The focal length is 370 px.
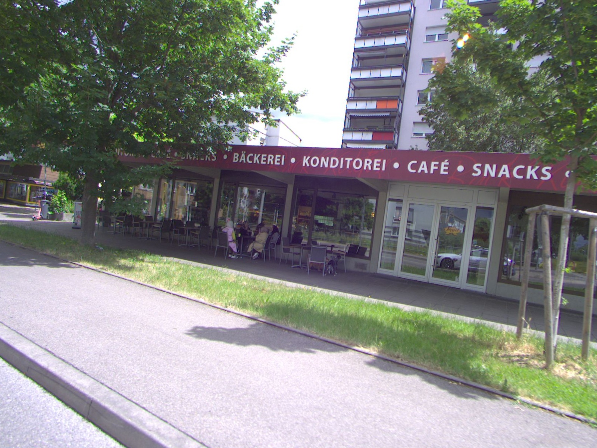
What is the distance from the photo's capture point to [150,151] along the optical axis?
9370 millimetres

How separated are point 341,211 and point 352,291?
949cm

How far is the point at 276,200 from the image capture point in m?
19.7

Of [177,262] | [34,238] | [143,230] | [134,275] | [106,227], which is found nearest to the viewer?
[134,275]

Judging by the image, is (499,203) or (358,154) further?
(499,203)

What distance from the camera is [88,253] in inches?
359

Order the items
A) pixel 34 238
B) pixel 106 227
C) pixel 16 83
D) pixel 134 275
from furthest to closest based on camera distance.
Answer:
pixel 106 227
pixel 34 238
pixel 16 83
pixel 134 275

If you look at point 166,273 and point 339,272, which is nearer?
point 166,273

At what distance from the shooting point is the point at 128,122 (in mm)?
9078

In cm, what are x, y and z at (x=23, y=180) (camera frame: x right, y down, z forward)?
(-2418, -361, 3369)

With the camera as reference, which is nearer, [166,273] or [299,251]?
[166,273]

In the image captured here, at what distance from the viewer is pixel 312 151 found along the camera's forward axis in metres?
10.5

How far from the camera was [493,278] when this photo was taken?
34.6 ft

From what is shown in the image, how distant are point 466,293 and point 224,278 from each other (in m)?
6.98

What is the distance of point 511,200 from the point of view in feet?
34.3

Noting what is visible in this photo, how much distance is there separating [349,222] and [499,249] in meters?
9.19

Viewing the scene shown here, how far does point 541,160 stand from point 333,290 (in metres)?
5.60

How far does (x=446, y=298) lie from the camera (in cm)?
962

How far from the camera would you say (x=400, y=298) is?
8.92 meters

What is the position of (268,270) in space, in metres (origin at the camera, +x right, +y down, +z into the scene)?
(-0.90, 1.37, 11.32)

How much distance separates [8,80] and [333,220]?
55.0 ft

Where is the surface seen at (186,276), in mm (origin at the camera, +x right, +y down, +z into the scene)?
(-2330, 1070, 7816)

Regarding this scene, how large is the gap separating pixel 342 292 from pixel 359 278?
8.25 feet
